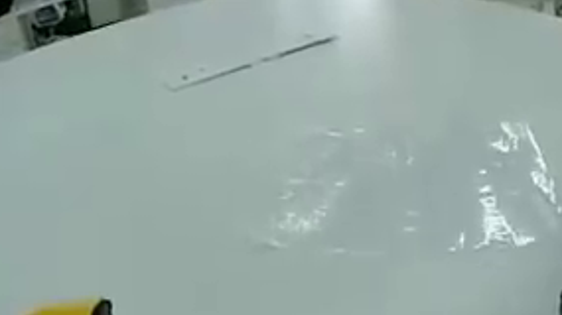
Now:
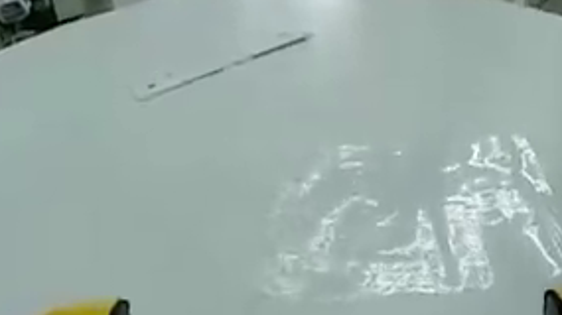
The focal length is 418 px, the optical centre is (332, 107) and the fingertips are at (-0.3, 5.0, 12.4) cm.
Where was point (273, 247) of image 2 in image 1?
[286, 237]
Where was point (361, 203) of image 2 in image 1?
[375, 194]
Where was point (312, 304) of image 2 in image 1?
[324, 294]
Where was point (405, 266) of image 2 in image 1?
[414, 257]
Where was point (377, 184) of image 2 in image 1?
[391, 175]
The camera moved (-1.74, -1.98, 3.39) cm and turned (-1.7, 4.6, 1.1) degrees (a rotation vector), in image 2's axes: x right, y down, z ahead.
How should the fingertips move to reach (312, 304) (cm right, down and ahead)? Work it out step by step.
In image 1: (324, 294)
Lens distortion: too large to triangulate
Depth: about 24.0 cm
Right of the camera: about -1.2 cm
Down from the camera: about 12.3 cm
Offset = (right, down, depth) - fingertips = (-1.2, 12.3, 24.0) - (-0.3, 5.0, 12.4) = (-0.9, 7.3, 11.6) cm
Is that point where the fingertips would close? no
